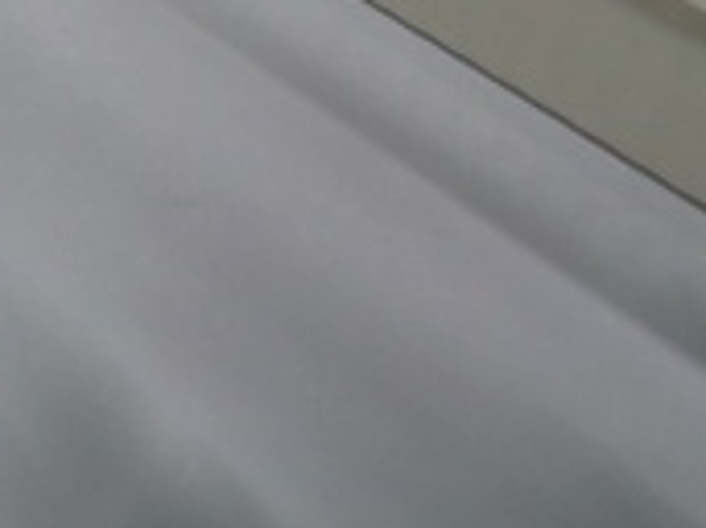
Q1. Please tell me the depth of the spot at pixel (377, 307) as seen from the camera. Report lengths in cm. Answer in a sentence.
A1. From where the picture was taken, the spot at pixel (377, 307) is about 12.7 centimeters away.

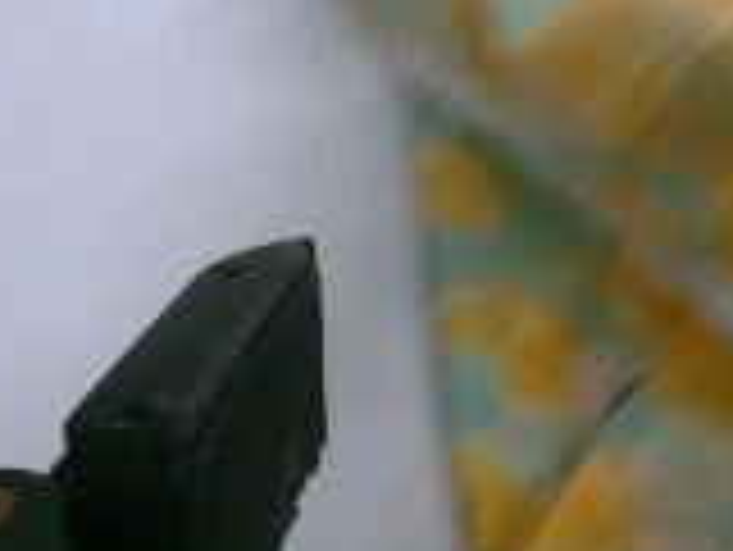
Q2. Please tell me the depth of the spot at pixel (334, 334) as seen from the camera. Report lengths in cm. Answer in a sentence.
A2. From where the picture was taken, the spot at pixel (334, 334) is about 18.2 centimeters away.

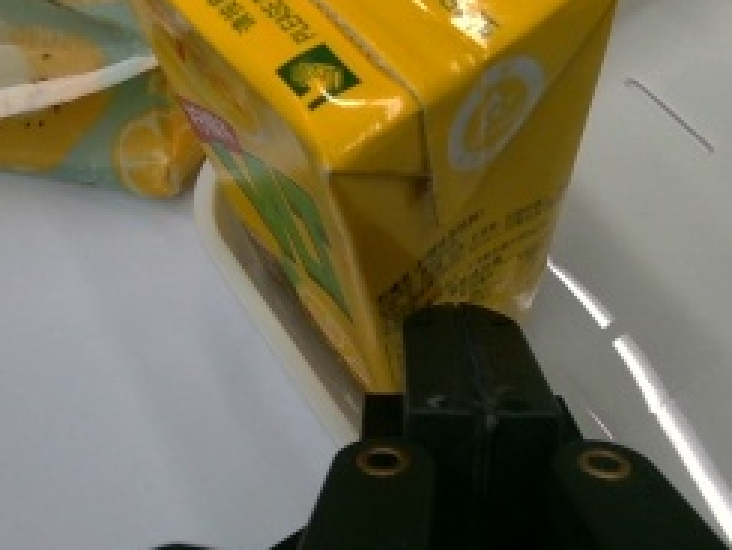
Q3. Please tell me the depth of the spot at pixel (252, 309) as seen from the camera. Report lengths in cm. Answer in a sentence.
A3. From where the picture was taken, the spot at pixel (252, 309) is about 13.7 centimeters away.

